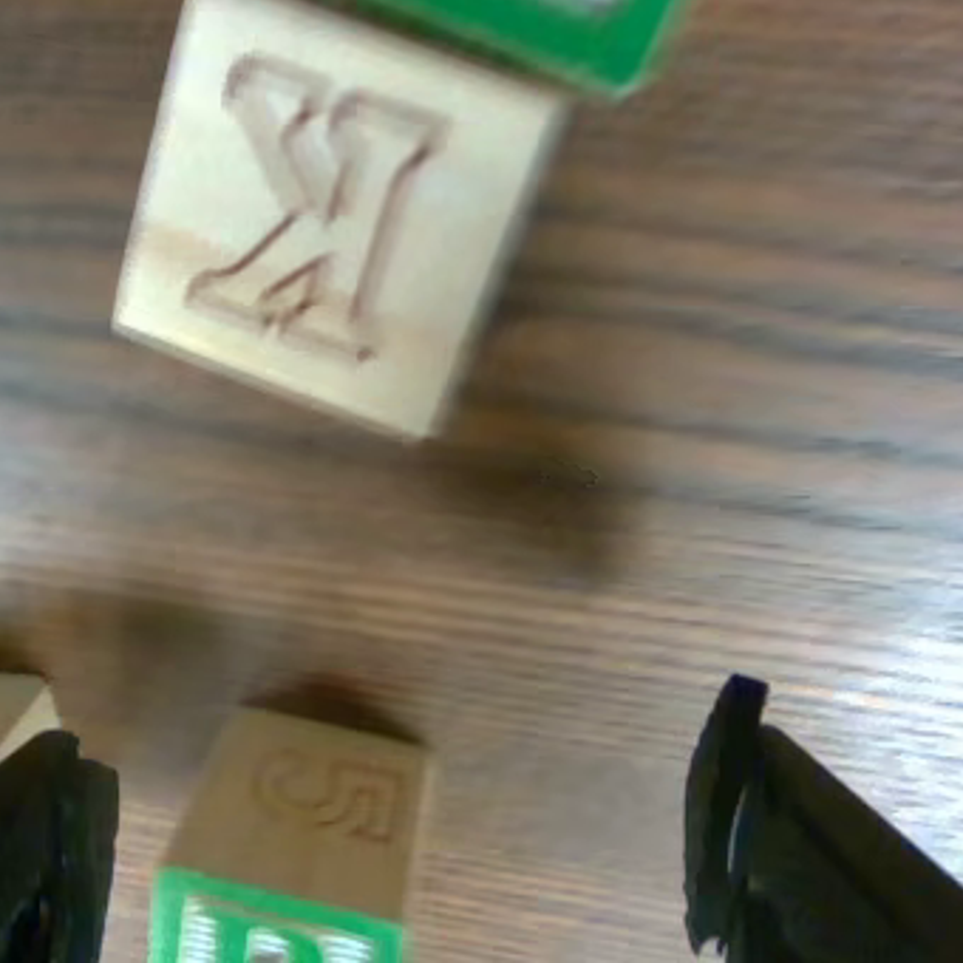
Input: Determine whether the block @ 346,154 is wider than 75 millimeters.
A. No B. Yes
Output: A
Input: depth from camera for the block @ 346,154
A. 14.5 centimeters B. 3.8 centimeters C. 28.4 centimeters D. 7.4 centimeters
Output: D
